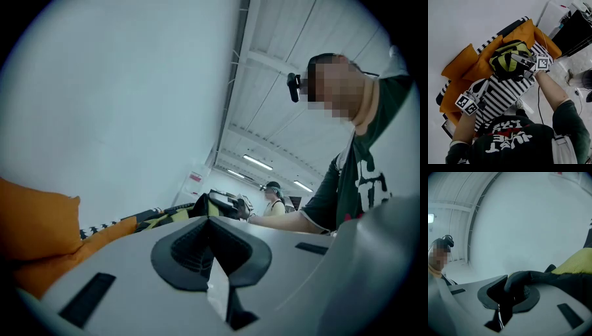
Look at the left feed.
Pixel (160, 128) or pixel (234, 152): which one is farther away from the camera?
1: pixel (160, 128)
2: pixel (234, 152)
2: pixel (234, 152)
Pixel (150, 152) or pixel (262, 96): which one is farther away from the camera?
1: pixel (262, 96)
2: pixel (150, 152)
1: pixel (262, 96)
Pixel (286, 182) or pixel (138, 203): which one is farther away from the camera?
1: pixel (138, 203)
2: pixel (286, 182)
2: pixel (286, 182)
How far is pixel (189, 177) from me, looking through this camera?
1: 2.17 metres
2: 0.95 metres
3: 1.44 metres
3: 1.44 metres
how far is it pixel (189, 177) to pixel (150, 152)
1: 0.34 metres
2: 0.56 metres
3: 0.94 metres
3: 0.94 metres
